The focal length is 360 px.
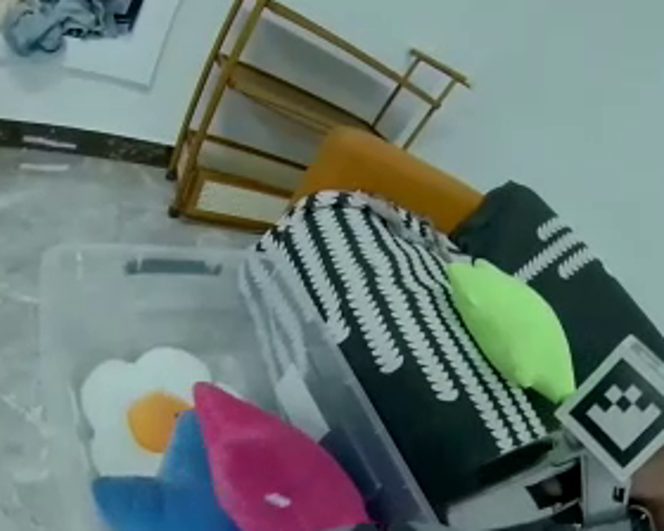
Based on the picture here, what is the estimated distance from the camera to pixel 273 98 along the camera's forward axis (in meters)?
1.040

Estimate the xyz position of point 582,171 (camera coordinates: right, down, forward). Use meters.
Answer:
(0.756, -0.326, 0.963)

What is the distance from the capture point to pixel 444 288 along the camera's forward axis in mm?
796

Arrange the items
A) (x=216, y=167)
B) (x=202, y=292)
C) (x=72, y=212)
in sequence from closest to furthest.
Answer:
(x=202, y=292) < (x=72, y=212) < (x=216, y=167)

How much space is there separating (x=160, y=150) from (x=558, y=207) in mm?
1383

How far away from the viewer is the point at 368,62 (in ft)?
3.513

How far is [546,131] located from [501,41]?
469 mm

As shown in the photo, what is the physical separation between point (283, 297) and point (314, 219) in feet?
0.618

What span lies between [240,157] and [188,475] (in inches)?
47.58

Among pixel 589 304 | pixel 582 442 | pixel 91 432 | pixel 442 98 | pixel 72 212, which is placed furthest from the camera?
pixel 442 98

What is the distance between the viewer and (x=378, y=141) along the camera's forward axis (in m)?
0.834

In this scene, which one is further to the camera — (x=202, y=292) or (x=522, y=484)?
(x=202, y=292)

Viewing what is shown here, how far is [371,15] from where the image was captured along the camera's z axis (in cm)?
123.9

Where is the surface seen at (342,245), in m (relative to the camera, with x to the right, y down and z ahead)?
(0.021, -0.042, 0.752)

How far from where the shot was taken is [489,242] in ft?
3.484

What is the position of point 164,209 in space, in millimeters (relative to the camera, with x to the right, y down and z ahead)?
(-552, -196, 1183)

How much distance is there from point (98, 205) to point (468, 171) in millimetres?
1250

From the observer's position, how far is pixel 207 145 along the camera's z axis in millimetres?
1322

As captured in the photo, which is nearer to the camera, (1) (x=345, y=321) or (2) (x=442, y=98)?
(1) (x=345, y=321)

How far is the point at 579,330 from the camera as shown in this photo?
81.2cm

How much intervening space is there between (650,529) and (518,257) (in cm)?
93.6

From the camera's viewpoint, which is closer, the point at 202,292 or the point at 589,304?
the point at 202,292

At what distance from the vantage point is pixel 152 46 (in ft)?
3.467
